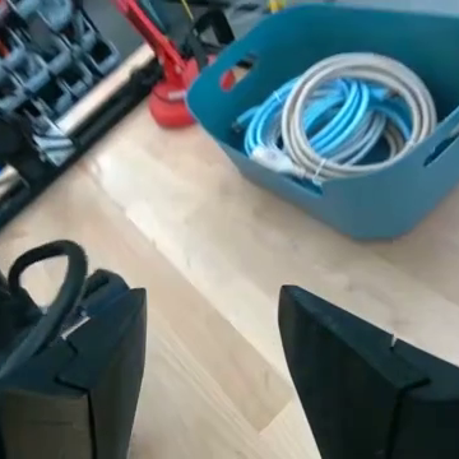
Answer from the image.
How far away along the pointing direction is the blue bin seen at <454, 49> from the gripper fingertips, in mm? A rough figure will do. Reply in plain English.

The blue bin seen at <454, 49> is 285 millimeters ahead.

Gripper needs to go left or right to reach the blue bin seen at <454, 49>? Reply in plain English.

Pretty sure it's right.

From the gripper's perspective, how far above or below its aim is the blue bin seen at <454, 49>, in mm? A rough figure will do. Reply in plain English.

A correction of 80 millimeters up.

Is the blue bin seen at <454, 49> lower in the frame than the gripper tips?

No.

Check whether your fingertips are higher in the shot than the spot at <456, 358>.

Yes.

